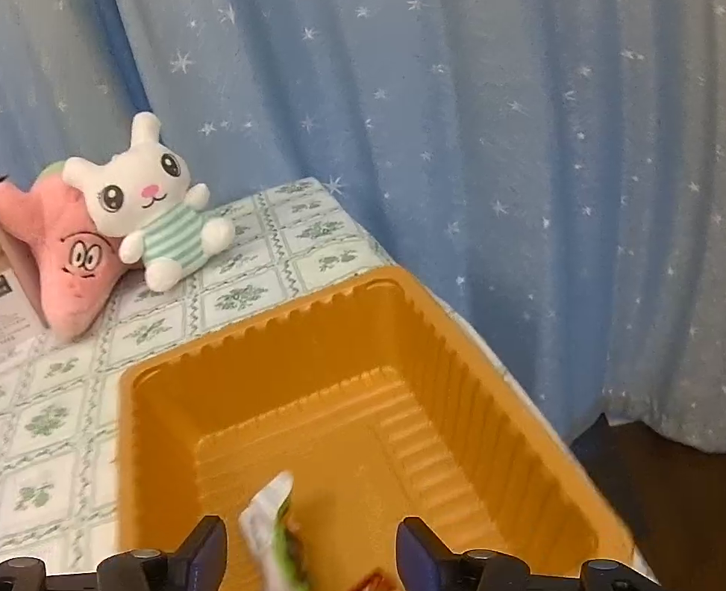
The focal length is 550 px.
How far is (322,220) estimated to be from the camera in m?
0.650

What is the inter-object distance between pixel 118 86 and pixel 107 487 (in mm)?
563

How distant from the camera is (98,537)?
0.324 m

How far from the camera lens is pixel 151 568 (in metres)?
0.085

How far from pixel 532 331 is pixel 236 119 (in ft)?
2.021

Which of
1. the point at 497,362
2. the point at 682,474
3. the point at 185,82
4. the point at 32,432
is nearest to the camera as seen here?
the point at 497,362

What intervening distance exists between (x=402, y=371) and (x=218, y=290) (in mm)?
254

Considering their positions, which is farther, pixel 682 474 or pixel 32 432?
pixel 682 474

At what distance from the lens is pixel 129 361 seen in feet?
1.608

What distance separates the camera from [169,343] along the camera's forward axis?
0.498 m

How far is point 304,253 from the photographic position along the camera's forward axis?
0.588 m

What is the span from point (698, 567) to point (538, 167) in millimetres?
839

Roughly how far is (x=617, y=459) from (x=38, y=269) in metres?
1.197

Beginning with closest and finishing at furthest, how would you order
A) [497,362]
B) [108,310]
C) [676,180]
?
[497,362] → [108,310] → [676,180]

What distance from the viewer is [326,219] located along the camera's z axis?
2.123 ft

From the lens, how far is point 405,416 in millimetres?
365

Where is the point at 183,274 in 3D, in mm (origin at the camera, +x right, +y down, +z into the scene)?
(-194, -26, 593)

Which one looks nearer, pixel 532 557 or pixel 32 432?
pixel 532 557

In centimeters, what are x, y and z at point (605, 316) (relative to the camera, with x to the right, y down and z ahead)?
(48.4, 2.6, 104.7)

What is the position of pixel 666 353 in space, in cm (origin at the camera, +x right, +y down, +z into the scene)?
(64.9, 9.7, 106.7)

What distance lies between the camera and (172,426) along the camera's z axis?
36.9 centimetres

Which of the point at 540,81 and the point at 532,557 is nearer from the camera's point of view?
the point at 532,557

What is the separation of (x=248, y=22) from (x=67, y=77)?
25.4cm
